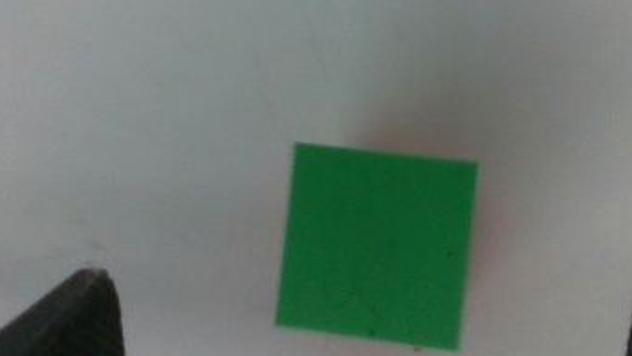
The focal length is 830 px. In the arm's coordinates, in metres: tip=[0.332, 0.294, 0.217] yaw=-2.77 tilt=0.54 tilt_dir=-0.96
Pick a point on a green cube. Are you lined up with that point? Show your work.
Green cube: pixel (381, 204)
Spot straight below the gripper: (407, 305)
Offset right in the picture: about -0.007 m
Offset up in the picture: about 0.027 m
Picture right, in the arm's axes = (cos(yaw), sin(yaw)) = (cos(-2.77), sin(-2.77)) = (-0.932, -0.363)
Picture up, in the arm's axes = (-sin(yaw), cos(yaw)) = (0.363, -0.932)
Move = offset right * picture right + offset up * picture up = -0.007 * (-0.932, -0.363) + 0.027 * (0.363, -0.932) = (0.016, -0.023) m
Target = tip + move = (0.332, 0.294) + (0.016, -0.023) = (0.348, 0.271) m
Length of the move = sqrt(0.016^2 + (-0.023)^2) = 0.028 m
Lined up (within 0.02 m)? 0.028 >= 0.02, so no
